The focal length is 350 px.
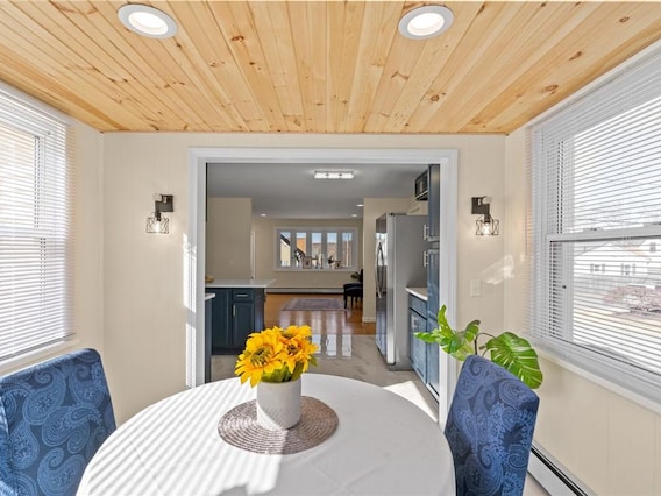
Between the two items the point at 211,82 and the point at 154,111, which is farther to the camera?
the point at 154,111

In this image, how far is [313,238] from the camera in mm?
11987

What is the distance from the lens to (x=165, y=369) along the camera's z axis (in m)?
2.64

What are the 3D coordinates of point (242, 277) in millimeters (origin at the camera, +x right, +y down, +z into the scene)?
(-1672, 564, 6707)

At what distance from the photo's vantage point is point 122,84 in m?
1.87

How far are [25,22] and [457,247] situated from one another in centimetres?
269

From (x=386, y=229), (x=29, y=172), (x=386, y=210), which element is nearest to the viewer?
(x=29, y=172)

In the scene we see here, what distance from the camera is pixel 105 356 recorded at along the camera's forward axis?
264cm

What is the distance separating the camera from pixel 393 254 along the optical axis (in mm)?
4234

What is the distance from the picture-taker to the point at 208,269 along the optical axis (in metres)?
6.72

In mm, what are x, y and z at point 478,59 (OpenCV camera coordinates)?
(678, -859, 1619)

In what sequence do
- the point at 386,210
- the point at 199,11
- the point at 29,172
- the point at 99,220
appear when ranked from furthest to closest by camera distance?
the point at 386,210
the point at 99,220
the point at 29,172
the point at 199,11

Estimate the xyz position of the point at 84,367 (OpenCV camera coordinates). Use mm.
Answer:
(-1027, 498, 1464)

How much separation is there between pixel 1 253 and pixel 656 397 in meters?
3.20

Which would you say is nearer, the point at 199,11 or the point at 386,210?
the point at 199,11

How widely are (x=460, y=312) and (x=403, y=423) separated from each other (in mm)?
1564

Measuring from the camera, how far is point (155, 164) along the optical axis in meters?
2.66

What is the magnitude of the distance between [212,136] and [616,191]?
2542 mm

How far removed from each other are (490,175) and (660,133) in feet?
4.07

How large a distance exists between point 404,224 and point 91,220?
10.2ft

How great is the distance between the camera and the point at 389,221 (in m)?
4.32

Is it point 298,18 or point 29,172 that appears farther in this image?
point 29,172

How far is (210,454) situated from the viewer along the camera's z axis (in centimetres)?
110
